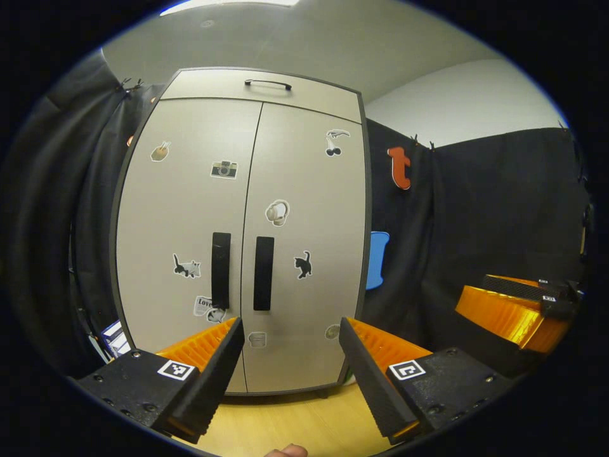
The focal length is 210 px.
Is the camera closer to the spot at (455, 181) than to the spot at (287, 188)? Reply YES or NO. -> NO
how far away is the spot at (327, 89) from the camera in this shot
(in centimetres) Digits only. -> 43.4
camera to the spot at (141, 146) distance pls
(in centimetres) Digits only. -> 27.9
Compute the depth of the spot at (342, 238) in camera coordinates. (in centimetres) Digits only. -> 43.2
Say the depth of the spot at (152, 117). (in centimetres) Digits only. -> 28.2
